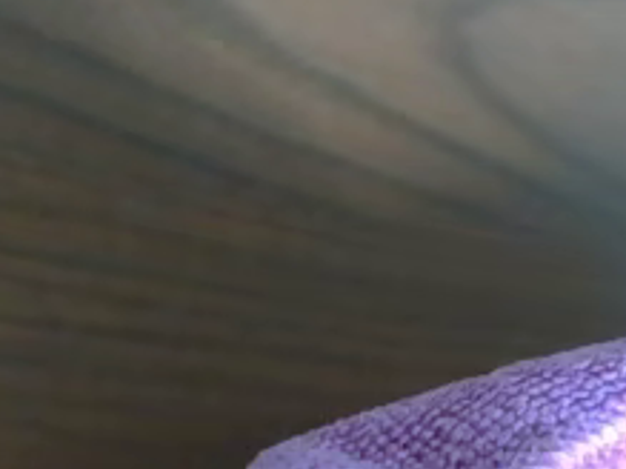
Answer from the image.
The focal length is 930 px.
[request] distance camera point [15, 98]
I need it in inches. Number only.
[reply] 6
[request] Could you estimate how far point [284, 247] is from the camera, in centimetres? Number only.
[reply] 19
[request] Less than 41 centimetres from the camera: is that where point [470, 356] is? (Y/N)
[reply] Y
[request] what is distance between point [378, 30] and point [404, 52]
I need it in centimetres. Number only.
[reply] 1
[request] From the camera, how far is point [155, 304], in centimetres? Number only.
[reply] 17
